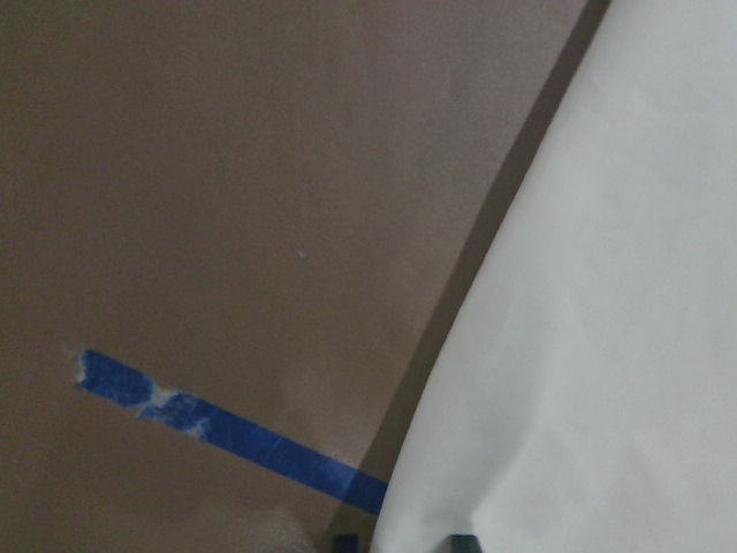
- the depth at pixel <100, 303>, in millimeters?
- Maybe 136 mm.
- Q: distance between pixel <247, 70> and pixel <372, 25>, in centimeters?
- Approximately 3.7 cm.
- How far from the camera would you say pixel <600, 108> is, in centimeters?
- Close to 16.1 cm.
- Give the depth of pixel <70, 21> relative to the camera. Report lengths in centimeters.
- Somewhere near 12.9 cm.
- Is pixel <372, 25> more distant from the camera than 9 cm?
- yes
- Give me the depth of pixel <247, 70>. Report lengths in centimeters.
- About 14.0 cm.
